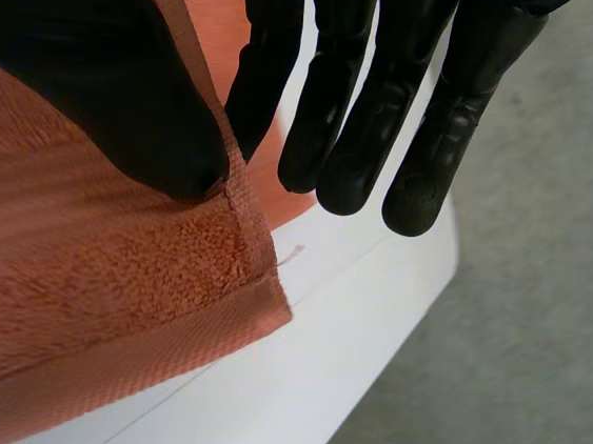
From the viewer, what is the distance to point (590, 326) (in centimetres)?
59.7

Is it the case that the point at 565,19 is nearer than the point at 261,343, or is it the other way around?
the point at 261,343

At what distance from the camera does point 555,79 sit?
0.540 meters

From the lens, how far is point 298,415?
32.1 cm

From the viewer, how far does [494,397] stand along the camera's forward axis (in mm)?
715

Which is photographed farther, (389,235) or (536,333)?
(536,333)

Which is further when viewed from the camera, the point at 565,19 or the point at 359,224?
the point at 565,19

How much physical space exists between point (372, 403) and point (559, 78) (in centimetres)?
69.0

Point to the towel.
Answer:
(77, 291)

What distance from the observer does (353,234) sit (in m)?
0.402

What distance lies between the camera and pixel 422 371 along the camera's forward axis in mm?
785

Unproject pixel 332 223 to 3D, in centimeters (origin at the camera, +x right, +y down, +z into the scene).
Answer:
(3.2, 0.1, 37.4)

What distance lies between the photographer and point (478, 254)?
26.02 inches

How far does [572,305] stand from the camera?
603mm

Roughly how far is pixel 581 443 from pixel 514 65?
0.581m

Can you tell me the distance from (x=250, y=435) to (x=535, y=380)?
1.879 feet

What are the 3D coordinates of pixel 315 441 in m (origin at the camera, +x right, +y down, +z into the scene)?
(0.016, 0.180, 0.338)

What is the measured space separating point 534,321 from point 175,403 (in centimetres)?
59.5
